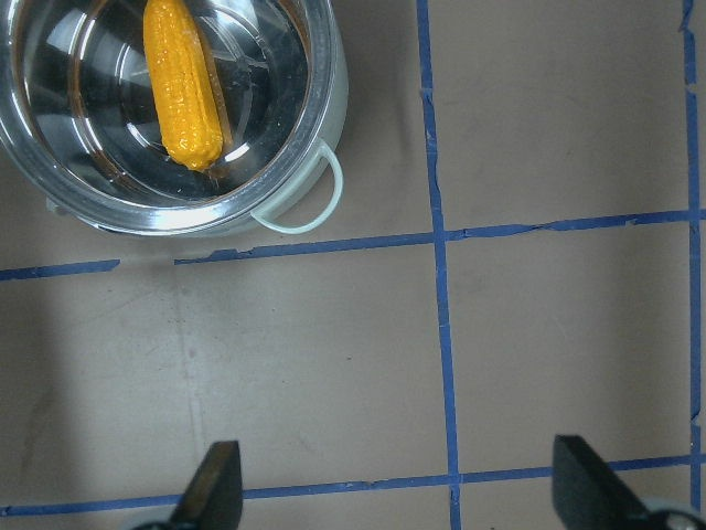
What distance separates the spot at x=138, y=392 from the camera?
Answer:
19.4 inches or so.
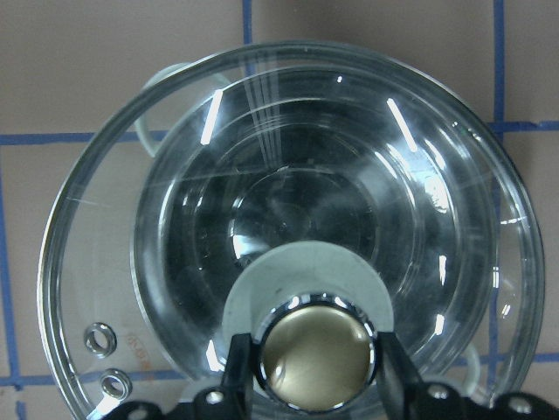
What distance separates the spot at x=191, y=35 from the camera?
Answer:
14.7 inches or so.
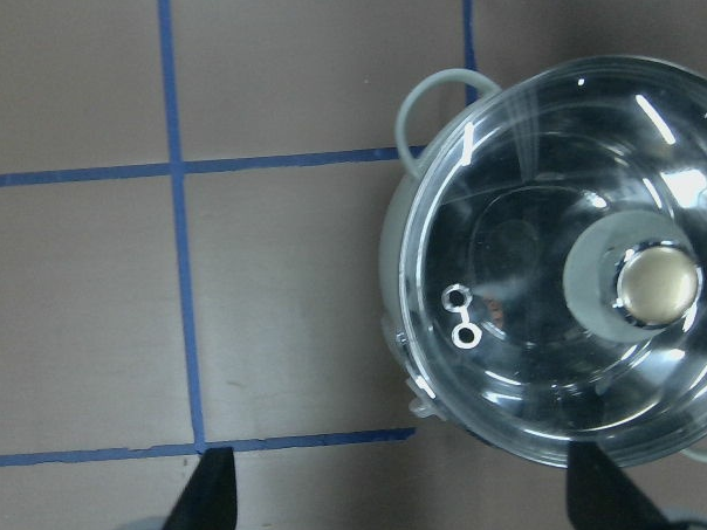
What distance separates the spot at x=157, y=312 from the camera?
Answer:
17.5 inches or so.
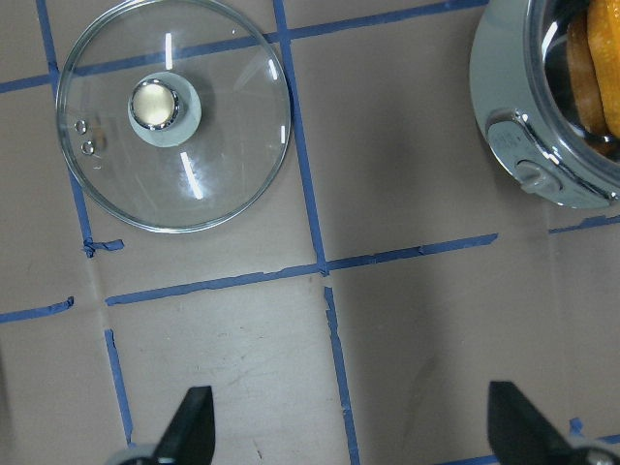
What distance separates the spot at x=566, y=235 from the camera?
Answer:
18.2 inches or so.
